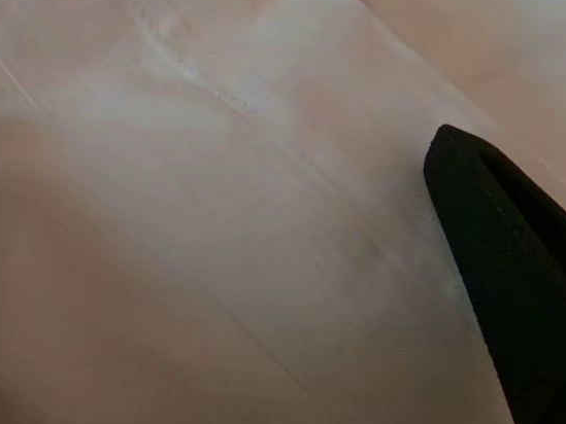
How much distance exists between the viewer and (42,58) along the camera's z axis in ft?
0.392

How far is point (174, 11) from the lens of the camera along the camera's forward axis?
127 mm

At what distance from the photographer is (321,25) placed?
13.9 cm

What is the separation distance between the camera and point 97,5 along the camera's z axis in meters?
0.124

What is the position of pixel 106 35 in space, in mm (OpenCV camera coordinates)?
(-34, -34, 124)

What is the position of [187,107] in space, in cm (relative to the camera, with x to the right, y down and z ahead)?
(-1.8, -2.0, 12.4)

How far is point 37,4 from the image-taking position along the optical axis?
0.121 m

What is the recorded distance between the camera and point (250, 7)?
0.442 feet

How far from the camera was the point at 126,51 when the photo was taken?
12.4 cm

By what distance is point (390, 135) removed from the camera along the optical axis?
0.447ft

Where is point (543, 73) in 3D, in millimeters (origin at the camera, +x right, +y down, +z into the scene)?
(57, -32, 166)

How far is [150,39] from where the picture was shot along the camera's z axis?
0.410 feet
